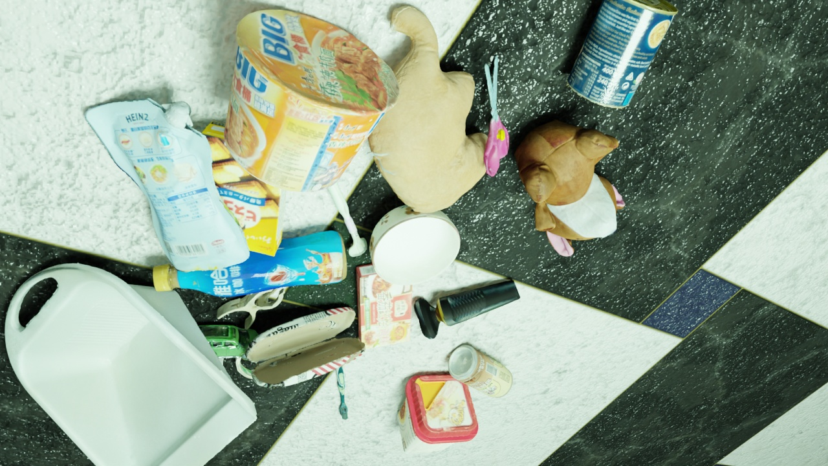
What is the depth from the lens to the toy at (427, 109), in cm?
63.4
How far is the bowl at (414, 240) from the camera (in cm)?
74.8
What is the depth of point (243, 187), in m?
0.624
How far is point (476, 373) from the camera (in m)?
0.963
